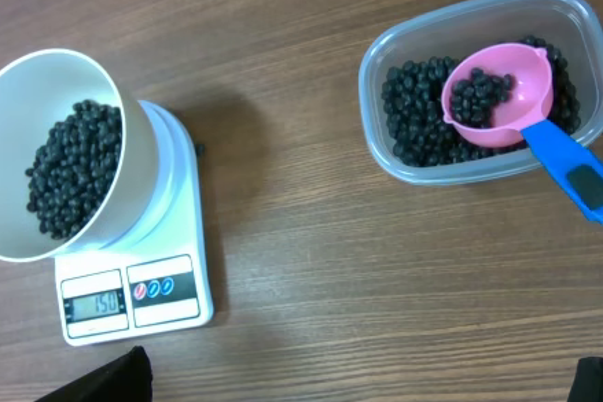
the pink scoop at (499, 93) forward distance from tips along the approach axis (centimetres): 26.4
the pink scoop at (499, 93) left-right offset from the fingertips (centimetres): 9.5 right
